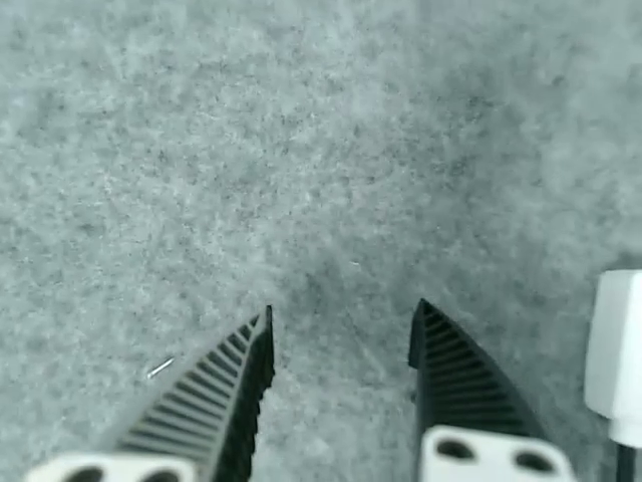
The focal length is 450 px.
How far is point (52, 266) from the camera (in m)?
0.153
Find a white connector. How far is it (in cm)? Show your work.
Location: (614, 356)
Edge pixels: (612, 270), (612, 439)
Size in the image = 439 - 270 = 169 px
Actual size ≈ 5.7 cm
Depth = focal length * actual size / size in the image = 450 * 5.7 / 169 = 15.2 cm
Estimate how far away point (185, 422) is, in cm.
8.1
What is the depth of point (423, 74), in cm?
16.8
